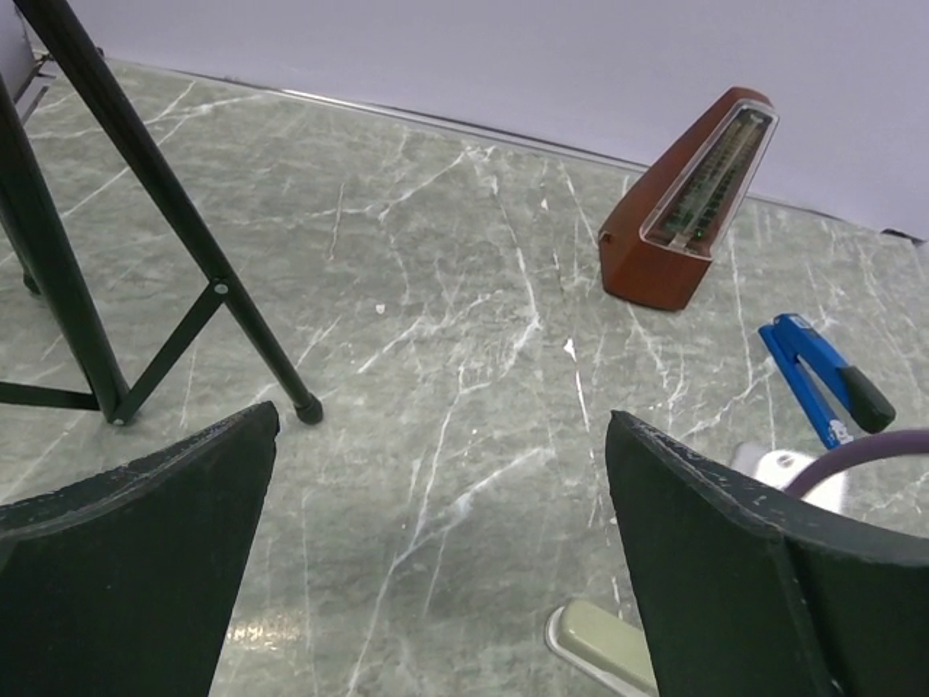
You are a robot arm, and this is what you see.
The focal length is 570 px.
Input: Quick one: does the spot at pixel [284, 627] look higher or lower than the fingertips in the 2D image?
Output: lower
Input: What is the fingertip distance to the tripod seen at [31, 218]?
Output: 8.0 in
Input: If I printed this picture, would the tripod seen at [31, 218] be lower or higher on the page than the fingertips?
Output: higher
